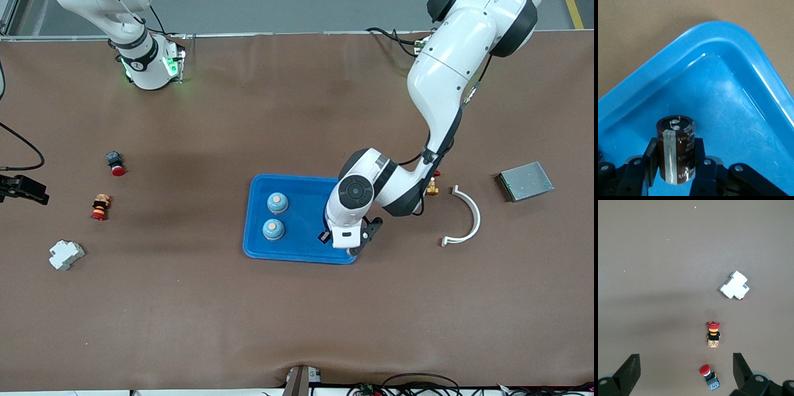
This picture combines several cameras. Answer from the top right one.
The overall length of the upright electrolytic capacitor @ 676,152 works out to 5.3 cm.
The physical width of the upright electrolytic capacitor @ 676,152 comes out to 2.7 cm.
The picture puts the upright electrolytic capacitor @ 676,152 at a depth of 12.9 cm.
